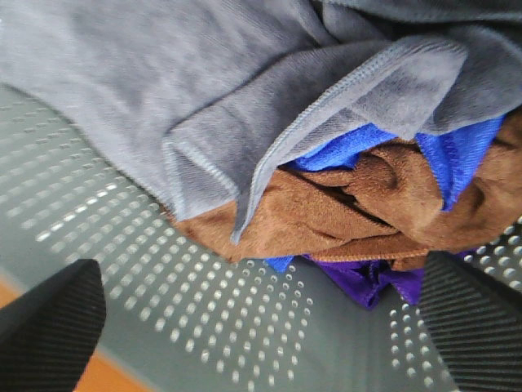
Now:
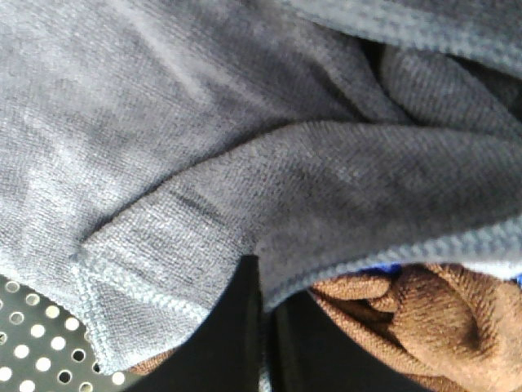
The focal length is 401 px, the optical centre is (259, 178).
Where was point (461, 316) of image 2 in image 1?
[388, 175]
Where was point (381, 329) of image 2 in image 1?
[346, 196]
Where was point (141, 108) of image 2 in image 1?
[209, 52]
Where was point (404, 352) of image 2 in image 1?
[359, 206]
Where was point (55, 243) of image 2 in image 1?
[155, 136]
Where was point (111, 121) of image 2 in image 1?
[192, 61]
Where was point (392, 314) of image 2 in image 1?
[352, 185]
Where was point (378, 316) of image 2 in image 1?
[345, 189]
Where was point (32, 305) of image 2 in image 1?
[132, 190]
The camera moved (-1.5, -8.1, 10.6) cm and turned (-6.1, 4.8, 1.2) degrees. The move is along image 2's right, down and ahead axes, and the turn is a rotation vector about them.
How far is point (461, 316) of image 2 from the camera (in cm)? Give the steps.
In image 1: (388, 175)
Lens distortion: small
Corrected for the turn = (388, 175) rotated by (6.1, -4.8, -1.2) degrees = (352, 130)
Disparity in y = 130 - 316 = -186 px
Pixels from centre = 130 - 178 = -48 px
Depth = (focal length × move down - pixels from centre × move ahead) / disparity = (401 × (-8.1) - (-48) × 10.6) / (-186) = (-3248.1 - (-508.8)) / (-186) = -2739.3 / (-186) = 14.7 cm
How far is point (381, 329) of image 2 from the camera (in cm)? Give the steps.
In image 1: (346, 196)
Lens distortion: small
Corrected for the turn = (346, 196) rotated by (6.1, -4.8, -1.2) degrees = (311, 152)
Disparity in y = 152 - 329 = -177 px
Pixels from centre = 152 - 178 = -26 px
Depth = (focal length × move down - pixels from centre × move ahead) / disparity = (401 × (-8.1) - (-26) × 10.6) / (-177) = (-3248.1 - (-275.6)) / (-177) = -2972.5 / (-177) = 16.8 cm
